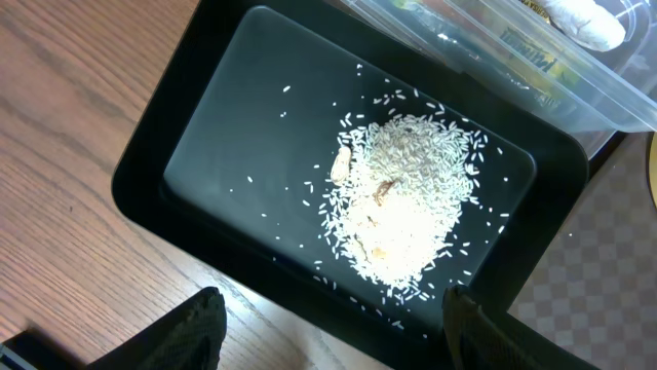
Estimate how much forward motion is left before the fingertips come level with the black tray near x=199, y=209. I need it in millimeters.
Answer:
154 mm.
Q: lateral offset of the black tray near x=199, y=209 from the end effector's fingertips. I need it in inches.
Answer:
Left: 4.0 in.
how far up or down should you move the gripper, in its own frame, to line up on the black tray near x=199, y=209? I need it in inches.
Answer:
Down: 2.3 in.
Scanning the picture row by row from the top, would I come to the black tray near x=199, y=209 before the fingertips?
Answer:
Yes.
